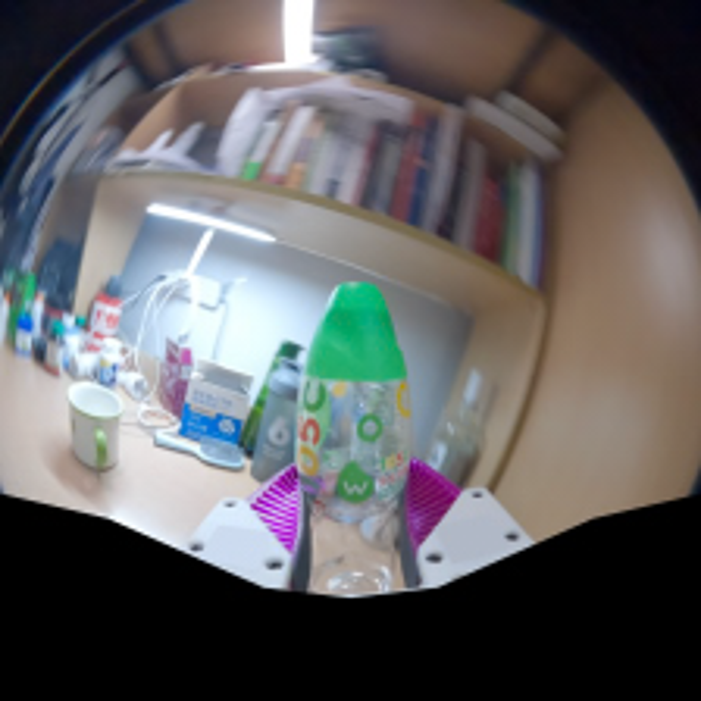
**Question:** how far is it the point at column 449, row 330 to the point at column 464, row 189
1) 17 inches
2) 37 inches
3) 80 inches
4) 8 inches
**Answer:** 1

**Question:** Give an estimate of the distance between the point at column 580, row 364 and the point at column 533, row 320.
1) 8 inches
2) 5 inches
3) 3 inches
4) 12 inches
**Answer:** 2

**Question:** How far away does the point at column 464, row 189 sit from the point where this was shot?
1) 15 inches
2) 21 inches
**Answer:** 1

**Question:** How far is the point at column 533, row 320 from where the picture was taken?
1) 15 inches
2) 10 inches
**Answer:** 1

**Question:** Does the point at column 129, row 361 or the point at column 380, row 158 sit farther from the camera?
1) the point at column 380, row 158
2) the point at column 129, row 361
**Answer:** 2

**Question:** How far does the point at column 521, row 511 lie from the point of view of this shot?
1) 4 inches
2) 11 inches
3) 6 inches
4) 2 inches
**Answer:** 2

**Question:** Not the pixel distance, the real one: how far is the point at column 129, row 361 from the point at column 521, row 511?
1) 35 inches
2) 64 inches
**Answer:** 1

**Question:** How far away does the point at column 580, row 364 sit from the point where this was shot?
1) 26 inches
2) 7 inches
3) 17 inches
4) 11 inches
**Answer:** 4

